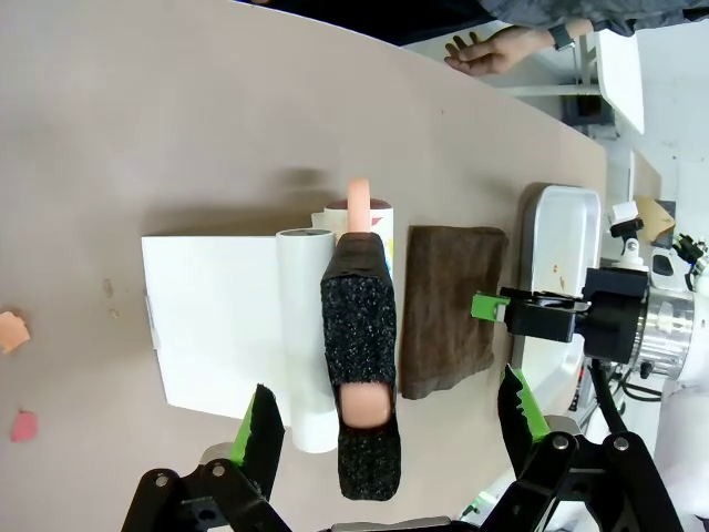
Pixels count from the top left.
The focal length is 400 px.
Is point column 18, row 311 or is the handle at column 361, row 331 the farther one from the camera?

point column 18, row 311

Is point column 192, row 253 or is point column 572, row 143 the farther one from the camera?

point column 572, row 143

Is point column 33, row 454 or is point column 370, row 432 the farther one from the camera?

point column 33, row 454

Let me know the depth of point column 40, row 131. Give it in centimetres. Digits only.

14.4

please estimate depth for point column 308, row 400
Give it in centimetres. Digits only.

18.0

